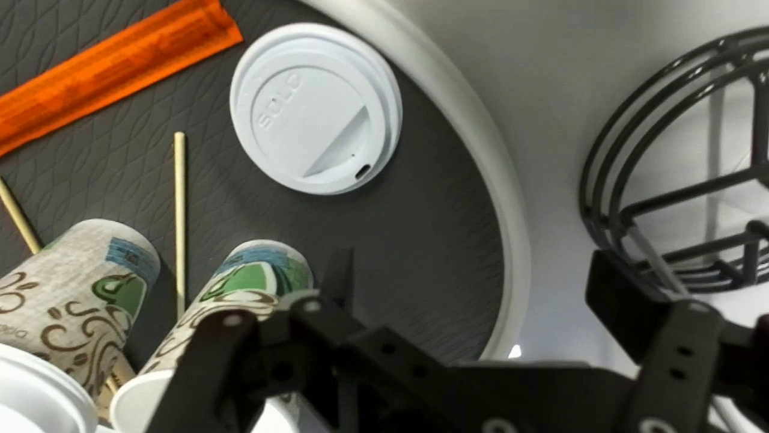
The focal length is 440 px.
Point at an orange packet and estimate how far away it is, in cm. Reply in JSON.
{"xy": [190, 30], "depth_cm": 22.0}
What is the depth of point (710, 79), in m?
0.231
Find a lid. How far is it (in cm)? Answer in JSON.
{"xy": [316, 106], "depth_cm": 22.0}
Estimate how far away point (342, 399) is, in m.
0.097
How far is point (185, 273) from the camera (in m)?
0.308
